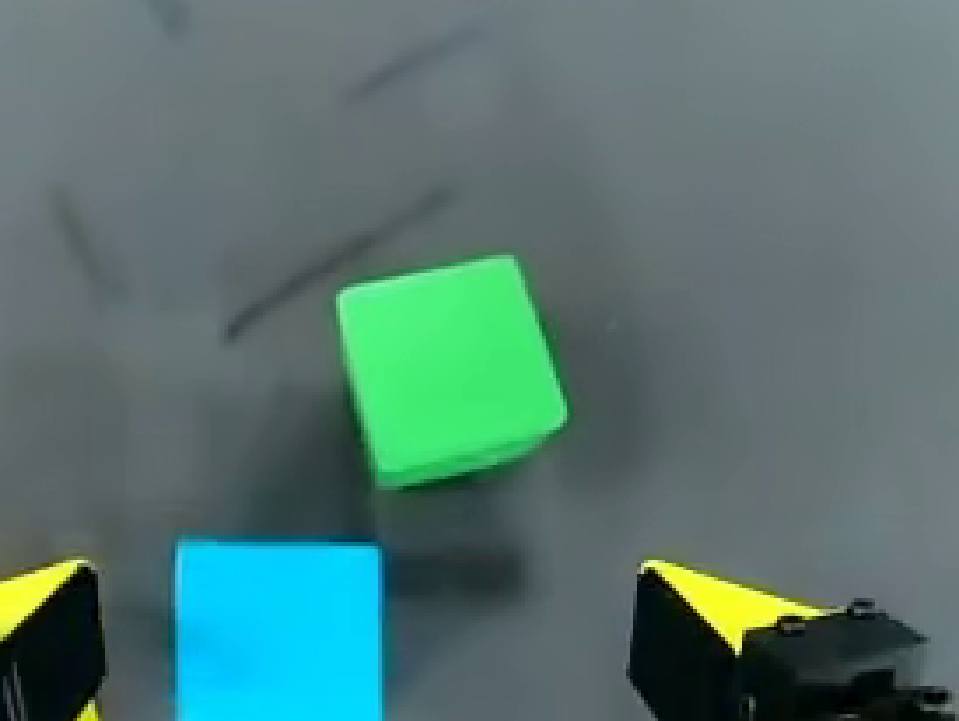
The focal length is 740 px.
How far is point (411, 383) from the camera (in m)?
0.11
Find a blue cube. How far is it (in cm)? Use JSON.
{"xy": [281, 652], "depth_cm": 9.6}
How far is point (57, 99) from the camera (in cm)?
16.2
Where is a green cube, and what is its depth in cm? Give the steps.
Pixel: (453, 376)
Endpoints: (351, 395), (548, 346)
Size in the image = √((548 - 351)² + (395 - 346)²) = 203 px
Actual size ≈ 3.1 cm
Distance from the camera = focal length · actual size / size in the image = 740 · 3.1 / 203 = 11.3 cm
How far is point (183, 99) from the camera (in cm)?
16.3
